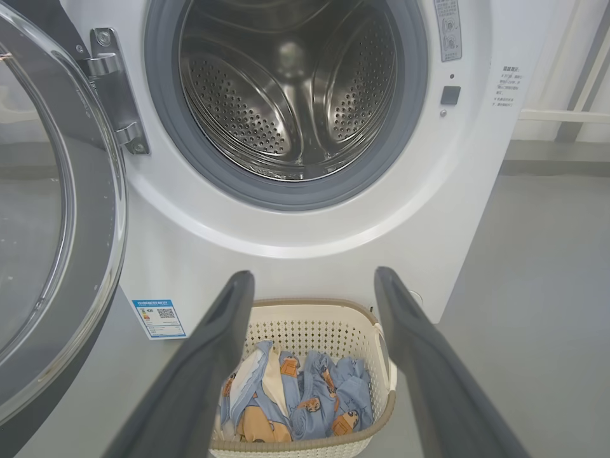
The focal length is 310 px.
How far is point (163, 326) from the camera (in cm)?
55.9
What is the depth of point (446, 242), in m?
0.505
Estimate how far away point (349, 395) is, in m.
0.456
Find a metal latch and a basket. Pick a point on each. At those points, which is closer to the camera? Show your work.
Metal latch: at (103, 65), depth: about 31.6 cm
Basket: at (324, 325), depth: about 54.7 cm
Depths: 31.6 < 54.7
Answer: metal latch
